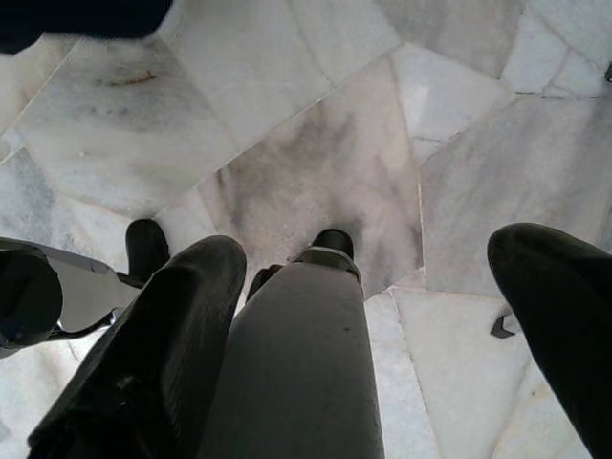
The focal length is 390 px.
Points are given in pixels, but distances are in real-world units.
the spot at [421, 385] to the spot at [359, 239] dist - 261 millimetres
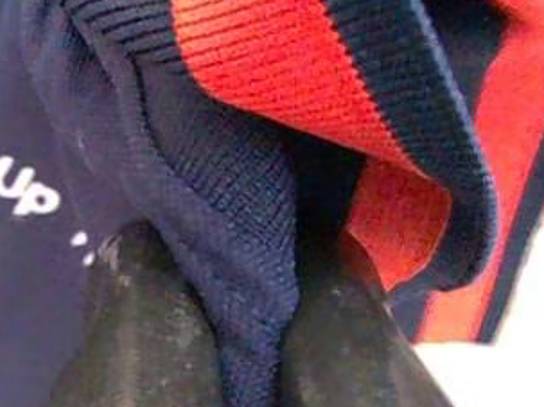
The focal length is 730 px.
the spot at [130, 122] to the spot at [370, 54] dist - 25 millimetres
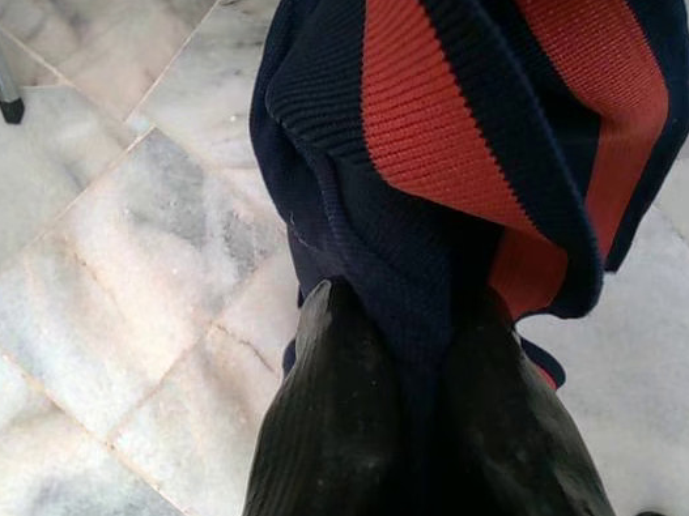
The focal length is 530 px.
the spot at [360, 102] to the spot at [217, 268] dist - 661 millimetres
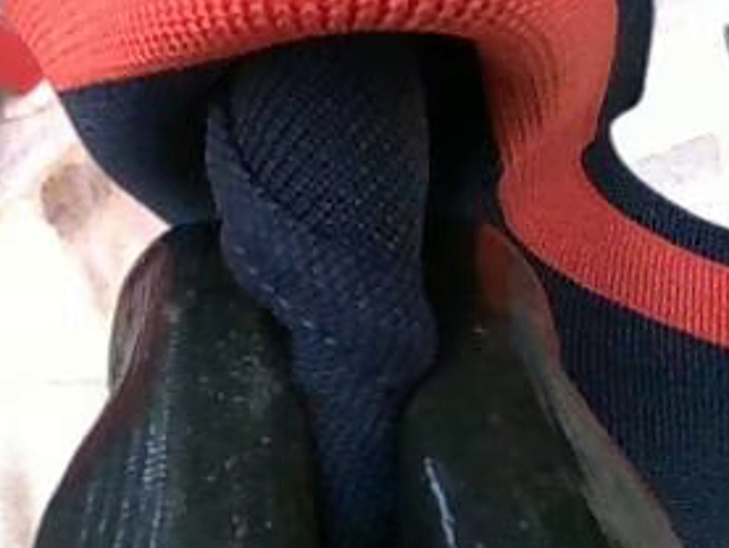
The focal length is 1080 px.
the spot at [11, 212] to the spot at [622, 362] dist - 1083 millimetres
